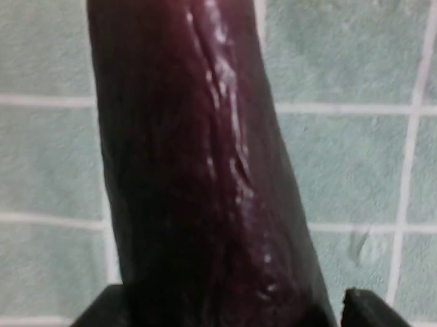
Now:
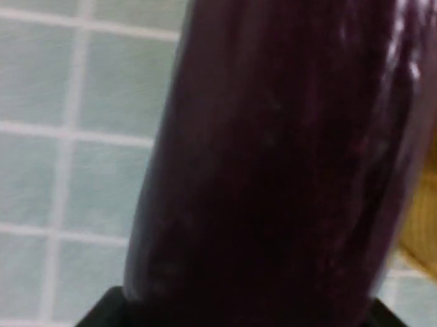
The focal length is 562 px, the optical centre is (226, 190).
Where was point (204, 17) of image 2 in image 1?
moved
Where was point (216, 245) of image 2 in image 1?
moved
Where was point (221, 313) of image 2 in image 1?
moved
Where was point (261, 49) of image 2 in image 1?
moved
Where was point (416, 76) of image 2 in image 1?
moved
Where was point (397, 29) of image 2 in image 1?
moved
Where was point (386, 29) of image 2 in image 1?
moved
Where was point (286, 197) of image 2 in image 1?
moved
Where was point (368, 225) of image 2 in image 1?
on the gripper
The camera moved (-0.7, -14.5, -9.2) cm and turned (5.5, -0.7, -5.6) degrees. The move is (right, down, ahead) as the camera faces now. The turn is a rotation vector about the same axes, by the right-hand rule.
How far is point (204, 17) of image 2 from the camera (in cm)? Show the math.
In image 1: it moved, so can't triangulate
Estimated depth ≈ 8.0 cm
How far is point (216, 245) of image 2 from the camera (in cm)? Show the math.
In image 1: it moved, so can't triangulate
Estimated depth ≈ 8.3 cm
